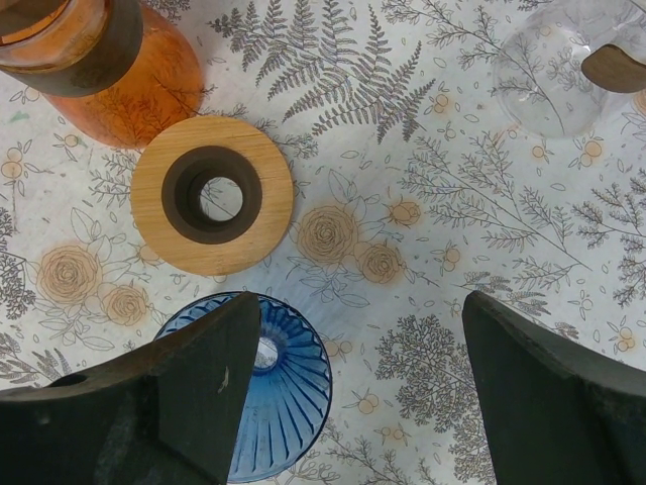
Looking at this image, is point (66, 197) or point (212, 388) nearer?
point (212, 388)

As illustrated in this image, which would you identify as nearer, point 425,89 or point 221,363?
point 221,363

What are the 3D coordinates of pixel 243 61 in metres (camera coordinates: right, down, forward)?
(-0.053, -0.124, 0.305)

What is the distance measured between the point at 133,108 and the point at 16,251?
124mm

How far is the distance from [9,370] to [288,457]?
20.5cm

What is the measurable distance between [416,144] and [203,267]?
0.539 feet

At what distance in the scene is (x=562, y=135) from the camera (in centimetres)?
30.2

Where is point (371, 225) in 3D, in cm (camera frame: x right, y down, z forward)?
(3.5, -1.1, 30.2)

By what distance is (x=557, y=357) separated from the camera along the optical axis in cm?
8.3

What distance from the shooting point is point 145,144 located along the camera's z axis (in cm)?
30.1

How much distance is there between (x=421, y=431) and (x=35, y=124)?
1.093 ft

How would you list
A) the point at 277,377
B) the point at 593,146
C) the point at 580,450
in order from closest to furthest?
the point at 580,450 → the point at 277,377 → the point at 593,146

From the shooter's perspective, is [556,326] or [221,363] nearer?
[221,363]

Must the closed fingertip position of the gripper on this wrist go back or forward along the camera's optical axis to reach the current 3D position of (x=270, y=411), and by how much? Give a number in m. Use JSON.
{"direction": "forward", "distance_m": 0.112}

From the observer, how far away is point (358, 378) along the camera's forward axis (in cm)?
30.1

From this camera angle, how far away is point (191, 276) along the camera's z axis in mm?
303

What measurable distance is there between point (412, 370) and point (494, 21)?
0.26 metres

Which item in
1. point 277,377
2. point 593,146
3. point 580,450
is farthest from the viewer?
point 593,146

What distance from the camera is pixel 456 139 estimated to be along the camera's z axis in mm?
303

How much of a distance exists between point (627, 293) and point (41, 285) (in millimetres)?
408

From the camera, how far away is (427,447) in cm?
29.9

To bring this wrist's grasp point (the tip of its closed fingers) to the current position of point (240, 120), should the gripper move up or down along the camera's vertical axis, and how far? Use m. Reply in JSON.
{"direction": "up", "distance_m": 0.103}

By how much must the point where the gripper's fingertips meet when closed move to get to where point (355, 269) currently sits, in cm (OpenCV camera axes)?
(1.0, -0.1, 15.3)

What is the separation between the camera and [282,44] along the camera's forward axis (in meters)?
0.30

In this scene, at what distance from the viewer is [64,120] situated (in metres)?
0.30

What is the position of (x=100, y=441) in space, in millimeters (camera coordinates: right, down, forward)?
(-31, 28, 64)

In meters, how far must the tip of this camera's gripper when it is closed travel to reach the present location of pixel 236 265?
0.15
